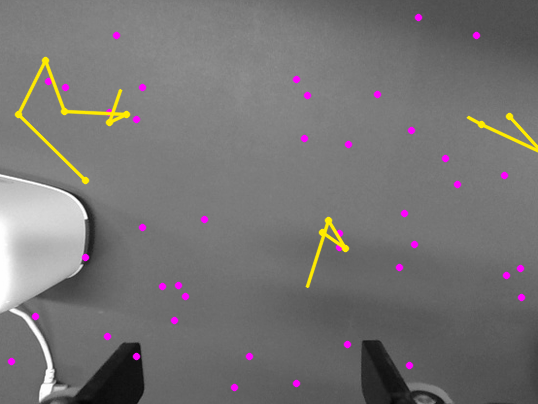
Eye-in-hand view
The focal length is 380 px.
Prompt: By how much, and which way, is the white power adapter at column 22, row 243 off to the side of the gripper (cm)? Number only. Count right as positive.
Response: -27.3

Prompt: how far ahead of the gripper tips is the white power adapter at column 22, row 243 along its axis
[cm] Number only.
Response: 25.2

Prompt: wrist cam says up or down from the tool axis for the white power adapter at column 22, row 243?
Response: up

